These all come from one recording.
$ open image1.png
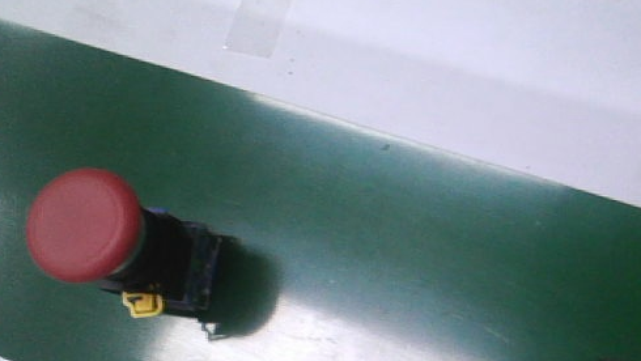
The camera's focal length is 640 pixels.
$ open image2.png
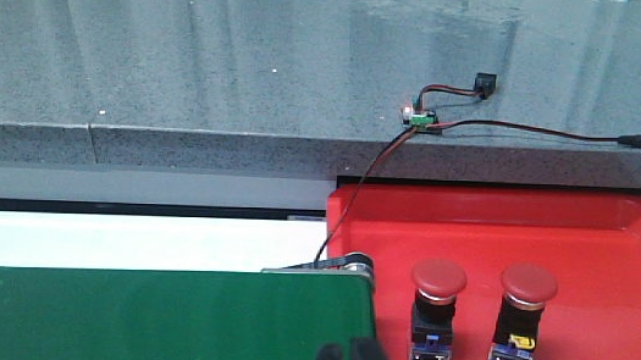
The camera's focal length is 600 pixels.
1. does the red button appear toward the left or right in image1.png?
left
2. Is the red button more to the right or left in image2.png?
right
